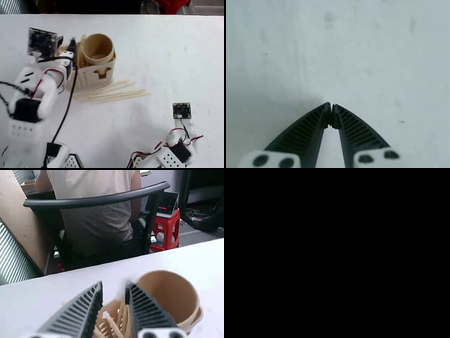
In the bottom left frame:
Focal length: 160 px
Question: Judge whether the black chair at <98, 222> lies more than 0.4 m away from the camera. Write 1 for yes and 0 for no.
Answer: 1

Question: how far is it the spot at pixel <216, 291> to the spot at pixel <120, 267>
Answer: 0.256 m.

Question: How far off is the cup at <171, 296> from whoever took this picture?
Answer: 0.239 m.

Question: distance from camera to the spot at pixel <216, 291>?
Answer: 0.398 m.

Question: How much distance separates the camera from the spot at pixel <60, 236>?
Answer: 0.703 m.

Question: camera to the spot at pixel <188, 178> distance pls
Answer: 2.018 m.

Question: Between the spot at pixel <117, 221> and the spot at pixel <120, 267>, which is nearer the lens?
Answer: The spot at pixel <120, 267>.

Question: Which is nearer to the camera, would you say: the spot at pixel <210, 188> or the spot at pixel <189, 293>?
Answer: The spot at pixel <189, 293>.

